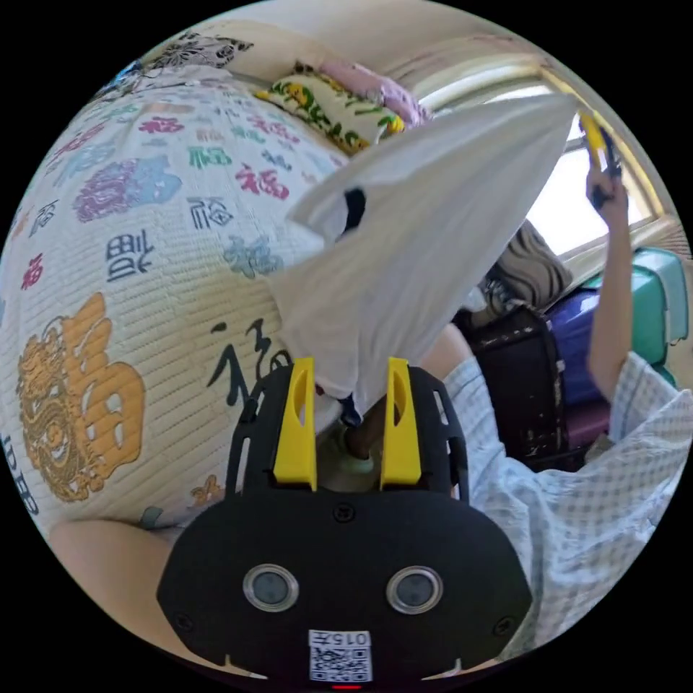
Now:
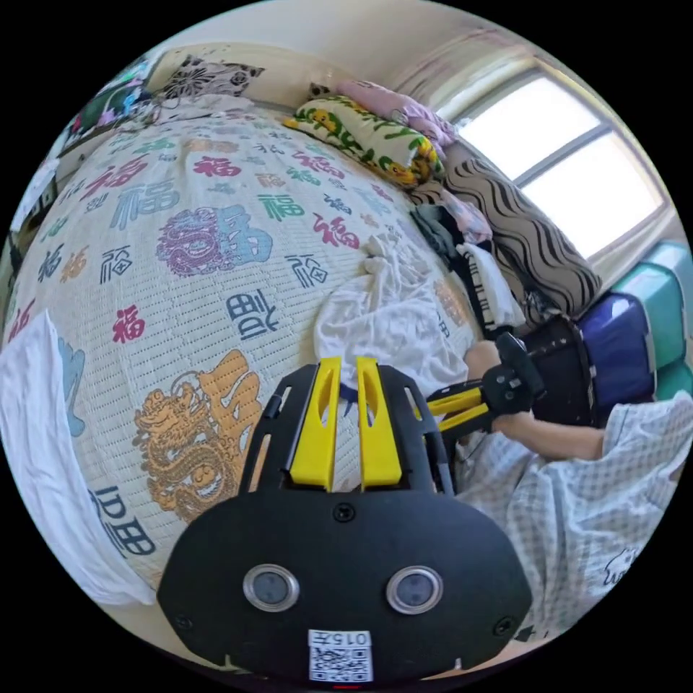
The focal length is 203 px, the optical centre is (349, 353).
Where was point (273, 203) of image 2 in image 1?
[201, 154]
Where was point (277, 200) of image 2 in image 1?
[207, 151]
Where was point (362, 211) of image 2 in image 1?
[306, 171]
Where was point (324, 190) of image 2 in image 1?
[266, 147]
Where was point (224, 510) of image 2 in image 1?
on the gripper
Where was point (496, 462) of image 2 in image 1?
hidden
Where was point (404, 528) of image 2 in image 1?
on the gripper
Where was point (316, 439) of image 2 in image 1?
moved
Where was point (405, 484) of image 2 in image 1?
on the gripper
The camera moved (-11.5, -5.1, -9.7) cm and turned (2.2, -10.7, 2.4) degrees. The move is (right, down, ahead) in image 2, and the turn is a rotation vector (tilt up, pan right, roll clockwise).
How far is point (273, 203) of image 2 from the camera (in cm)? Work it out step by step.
Match in image 1: (201, 154)
Lens distortion: too large to triangulate
Estimated depth: about 41.1 cm
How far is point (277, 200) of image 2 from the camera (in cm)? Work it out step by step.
Match in image 1: (207, 151)
Lens distortion: too large to triangulate
Estimated depth: about 42.3 cm
